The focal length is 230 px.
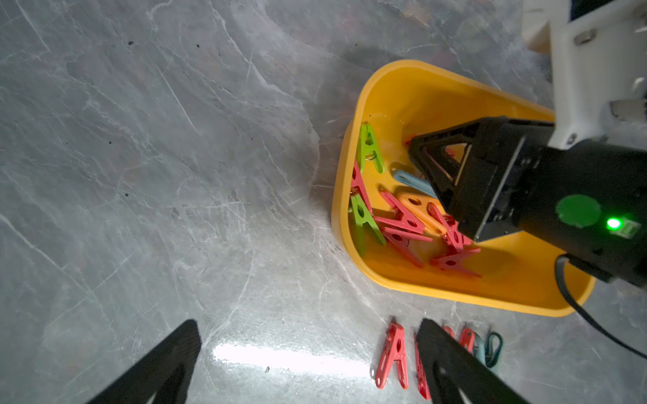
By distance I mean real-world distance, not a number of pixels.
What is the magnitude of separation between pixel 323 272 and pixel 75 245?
0.206 meters

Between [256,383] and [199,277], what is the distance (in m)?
0.102

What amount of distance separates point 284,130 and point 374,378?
0.800ft

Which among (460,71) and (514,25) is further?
(514,25)

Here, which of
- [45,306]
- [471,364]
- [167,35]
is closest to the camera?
[471,364]

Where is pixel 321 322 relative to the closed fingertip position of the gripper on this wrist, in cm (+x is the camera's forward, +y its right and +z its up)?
(12.0, 0.7, -5.6)

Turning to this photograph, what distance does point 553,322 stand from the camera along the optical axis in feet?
0.884

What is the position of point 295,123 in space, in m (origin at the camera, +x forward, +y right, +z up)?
(0.223, -0.018, 0.073)

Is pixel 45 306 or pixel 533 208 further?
pixel 45 306

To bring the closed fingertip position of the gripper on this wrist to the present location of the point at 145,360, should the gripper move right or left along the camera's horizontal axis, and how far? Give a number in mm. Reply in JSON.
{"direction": "left", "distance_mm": 50}

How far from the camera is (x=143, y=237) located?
19.1 centimetres

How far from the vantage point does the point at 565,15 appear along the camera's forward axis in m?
0.106

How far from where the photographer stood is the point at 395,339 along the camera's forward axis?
0.217 metres

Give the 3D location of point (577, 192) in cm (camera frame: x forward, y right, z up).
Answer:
(9.5, 11.2, 0.4)

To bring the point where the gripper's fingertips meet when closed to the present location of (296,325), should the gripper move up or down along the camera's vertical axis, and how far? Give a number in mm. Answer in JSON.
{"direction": "down", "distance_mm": 56}

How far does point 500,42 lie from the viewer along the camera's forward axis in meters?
0.283

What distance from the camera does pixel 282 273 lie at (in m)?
0.211

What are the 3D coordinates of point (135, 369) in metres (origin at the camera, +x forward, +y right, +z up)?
(0.064, -0.051, -0.044)

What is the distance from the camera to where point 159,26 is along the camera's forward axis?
0.205 meters

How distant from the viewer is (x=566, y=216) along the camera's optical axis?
9.7 cm

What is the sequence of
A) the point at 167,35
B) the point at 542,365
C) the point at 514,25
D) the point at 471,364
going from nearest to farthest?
the point at 471,364 → the point at 167,35 → the point at 542,365 → the point at 514,25

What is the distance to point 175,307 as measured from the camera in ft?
0.630

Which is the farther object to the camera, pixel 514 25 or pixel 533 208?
pixel 514 25

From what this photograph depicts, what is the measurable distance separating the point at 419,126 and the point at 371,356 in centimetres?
22.6

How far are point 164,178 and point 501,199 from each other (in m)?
0.243

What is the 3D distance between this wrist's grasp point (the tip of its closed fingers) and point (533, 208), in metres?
0.121

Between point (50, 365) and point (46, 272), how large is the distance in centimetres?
6.6
